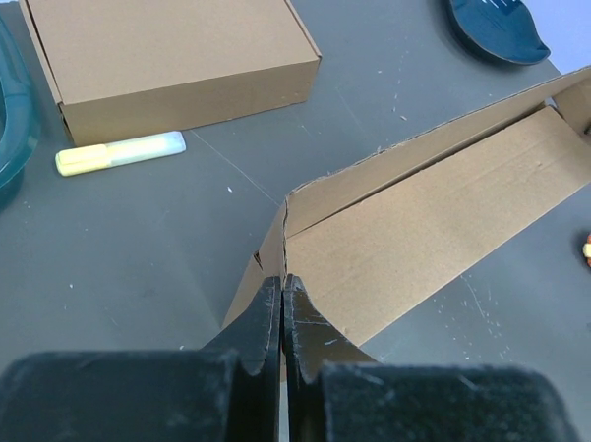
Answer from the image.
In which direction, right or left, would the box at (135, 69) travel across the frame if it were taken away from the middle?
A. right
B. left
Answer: B. left
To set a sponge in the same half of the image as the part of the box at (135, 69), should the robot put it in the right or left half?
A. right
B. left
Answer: B. left
